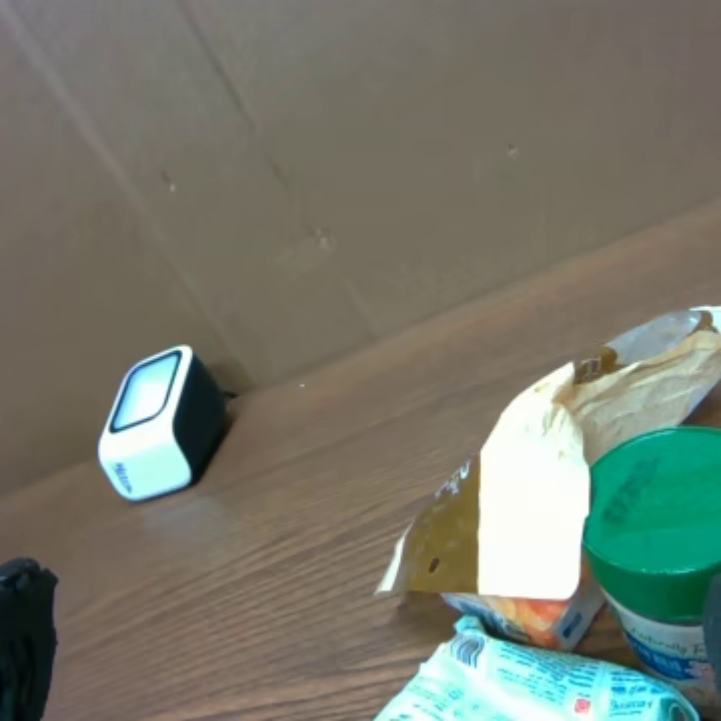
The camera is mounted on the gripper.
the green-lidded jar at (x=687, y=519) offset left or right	90 millimetres to the right
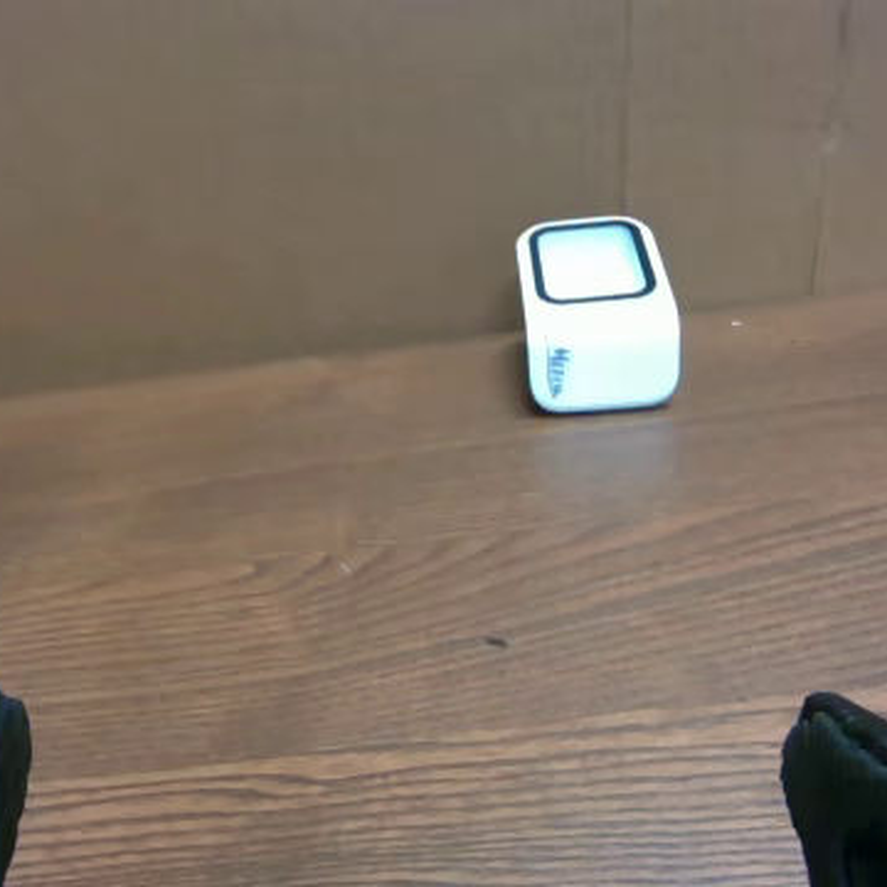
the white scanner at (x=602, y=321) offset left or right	118 millimetres to the right
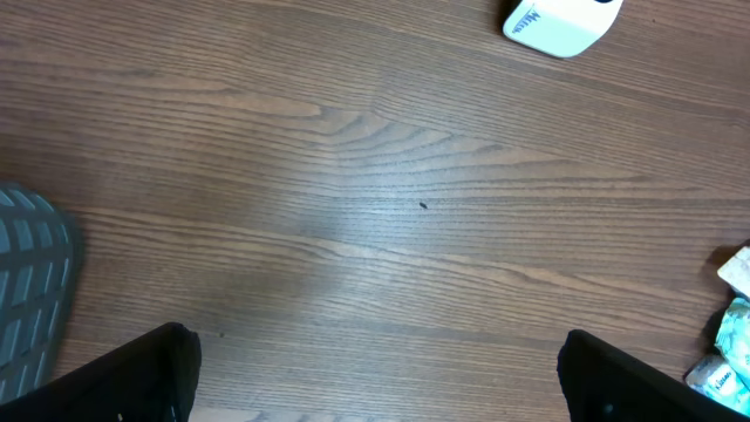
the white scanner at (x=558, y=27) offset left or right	171 millimetres to the right
